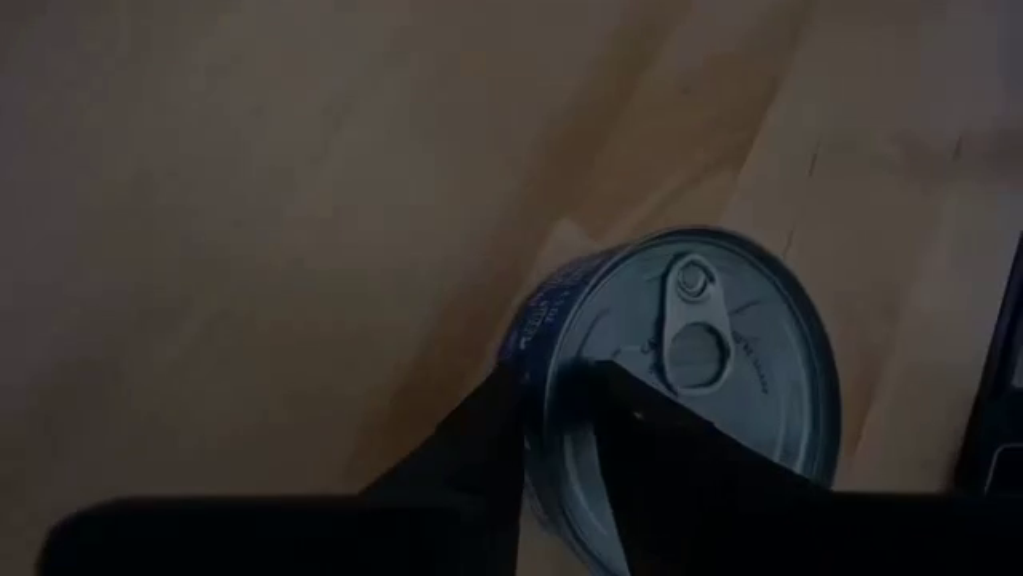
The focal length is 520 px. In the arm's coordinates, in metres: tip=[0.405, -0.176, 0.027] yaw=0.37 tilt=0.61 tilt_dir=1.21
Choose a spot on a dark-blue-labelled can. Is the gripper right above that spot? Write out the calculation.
Dark-blue-labelled can: pixel (702, 368)
Going straight down, the gripper lands at: (518, 377)
Gap right in the picture ≈ 0.029 m
Gap up in the picture ≈ 0.003 m
Picture right, in the arm's axes = (cos(yaw), sin(yaw)) = (cos(0.37), sin(0.37)) = (0.932, 0.362)
Picture up, in the arm's axes = (-sin(yaw), cos(yaw)) = (-0.362, 0.932)
Move = gap right * picture right + gap up * picture up = 0.029 * (0.932, 0.362) + 0.003 * (-0.362, 0.932) = (0.026, 0.013) m
Target = tip + move = (0.405, -0.176) + (0.026, 0.013) = (0.431, -0.163) m
Distance to move = sqrt(0.026^2 + 0.013^2) = 0.029 m
Lined up (within 0.02 m)? 0.029 >= 0.02, so no
